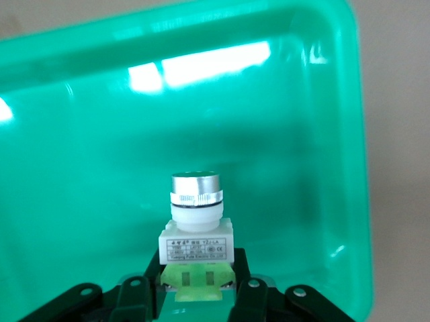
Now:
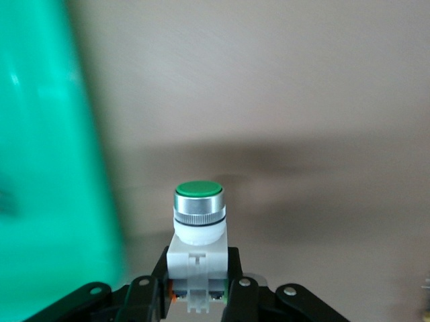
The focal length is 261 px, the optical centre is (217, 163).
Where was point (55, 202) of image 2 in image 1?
[303, 241]
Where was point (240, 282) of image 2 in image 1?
on the gripper
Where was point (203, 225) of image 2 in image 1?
moved
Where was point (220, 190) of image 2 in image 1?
moved
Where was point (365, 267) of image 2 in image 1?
out of view
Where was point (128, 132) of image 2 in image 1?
[380, 179]
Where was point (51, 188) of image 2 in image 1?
[302, 229]
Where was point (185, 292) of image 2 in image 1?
moved
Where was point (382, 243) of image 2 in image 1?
out of view
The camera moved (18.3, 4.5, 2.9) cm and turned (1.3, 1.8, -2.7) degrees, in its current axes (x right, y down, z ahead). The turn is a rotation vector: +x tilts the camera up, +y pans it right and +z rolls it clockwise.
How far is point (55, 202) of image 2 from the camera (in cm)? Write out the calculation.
In image 1: (303, 241)
Lens distortion: small
Without the rotation = (303, 241) rotated by (-1.3, -1.8, 2.7) degrees = (291, 250)
Disparity in x = 291 - 55 = 236 px
Pixels from centre = 291 - 217 = 74 px
Depth = (focal length * move right - pixels from centre * move ahead) / disparity = (261 * 18.3 - 74 * 2.9) / 236 = (4776.3 - 214.6) / 236 = 4561.7 / 236 = 19.3 cm
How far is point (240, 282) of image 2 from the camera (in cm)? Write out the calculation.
In image 1: it moves with the camera, so can't triangulate
Depth by eye: about 11.6 cm
